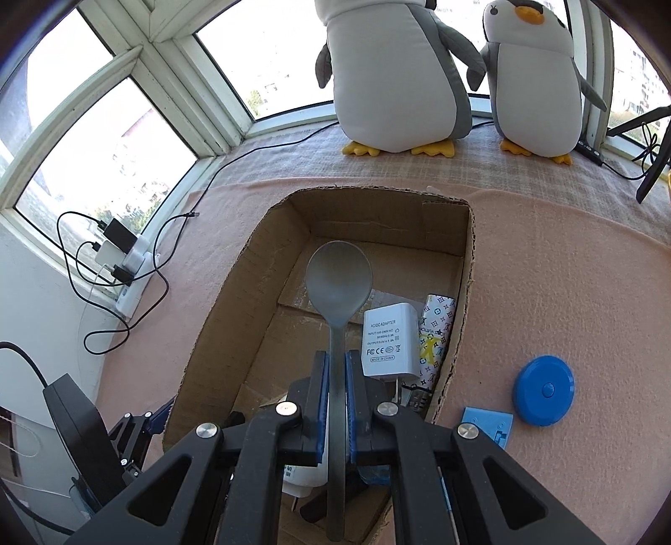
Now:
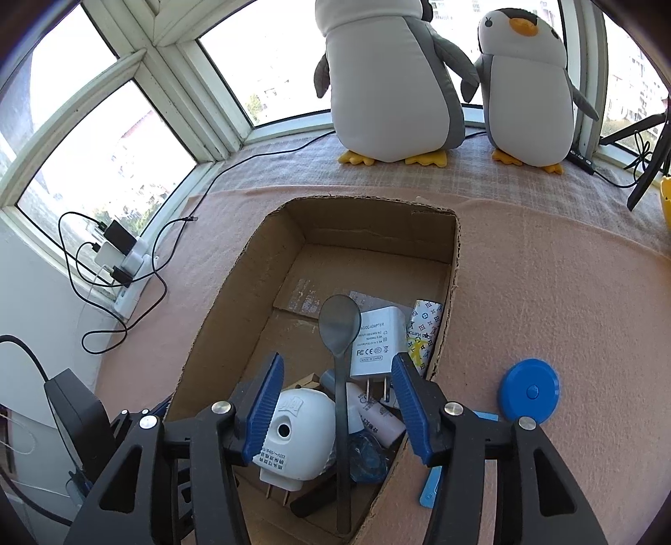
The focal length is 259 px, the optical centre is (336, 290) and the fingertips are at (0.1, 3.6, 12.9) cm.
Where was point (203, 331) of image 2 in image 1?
[205, 330]
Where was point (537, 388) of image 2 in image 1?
[553, 385]
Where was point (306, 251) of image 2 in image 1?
[312, 245]
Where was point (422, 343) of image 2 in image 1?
[434, 340]
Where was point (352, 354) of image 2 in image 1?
[362, 354]
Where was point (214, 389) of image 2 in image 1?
[219, 389]
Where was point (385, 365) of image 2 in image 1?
[397, 365]
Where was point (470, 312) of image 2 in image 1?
[484, 307]
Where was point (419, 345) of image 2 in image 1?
[431, 343]
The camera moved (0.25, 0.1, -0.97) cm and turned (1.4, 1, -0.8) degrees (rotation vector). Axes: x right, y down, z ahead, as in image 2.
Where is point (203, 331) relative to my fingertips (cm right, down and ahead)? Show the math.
Same point in image 1: (205, 330)
Lens distortion: too large to triangulate
Estimated depth ~ 18.8 cm
Right of the camera ~ -10.7 cm
Down from the camera ~ 3.4 cm
From the fingertips = (right, down, depth) - fingertips = (-10.7, 3.4, 18.8) - (0.1, 3.6, 12.9) = (-10.8, -0.2, 5.9) cm
Between the fingers? no
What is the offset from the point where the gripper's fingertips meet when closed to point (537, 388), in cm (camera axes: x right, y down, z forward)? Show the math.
Same point in image 1: (553, 385)
Lens distortion: too large to triangulate
Estimated depth ~ 12.5 cm
Right of the camera ~ 13.5 cm
Down from the camera ~ 6.6 cm
From the fingertips = (right, down, depth) - fingertips = (13.5, 6.6, 12.5) - (0.1, 3.6, 12.9) = (13.4, 3.0, -0.4) cm
Between the fingers? no
